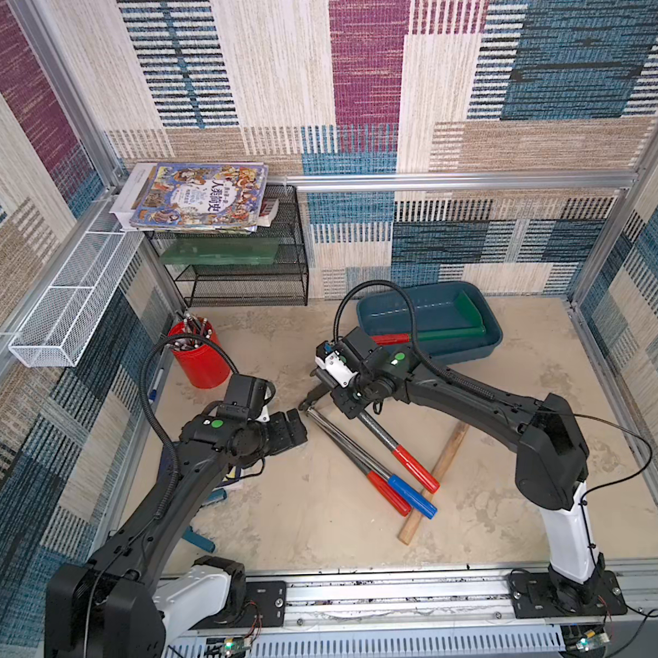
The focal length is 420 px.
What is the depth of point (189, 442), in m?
0.554
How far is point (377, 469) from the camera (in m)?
0.863
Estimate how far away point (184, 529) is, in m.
0.493
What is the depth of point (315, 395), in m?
0.963
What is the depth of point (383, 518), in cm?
84.5
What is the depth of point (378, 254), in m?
1.160
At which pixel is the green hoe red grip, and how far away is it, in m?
(472, 326), 1.145 m
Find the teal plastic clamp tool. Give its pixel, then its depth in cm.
(215, 494), 86.9 cm
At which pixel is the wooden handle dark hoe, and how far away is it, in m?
(451, 450), 0.922 m
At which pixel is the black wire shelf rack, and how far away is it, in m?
(269, 263), 0.957 m
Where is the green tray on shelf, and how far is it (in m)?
(187, 250), 1.005 m
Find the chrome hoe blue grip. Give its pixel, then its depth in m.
(418, 500), 0.818 m
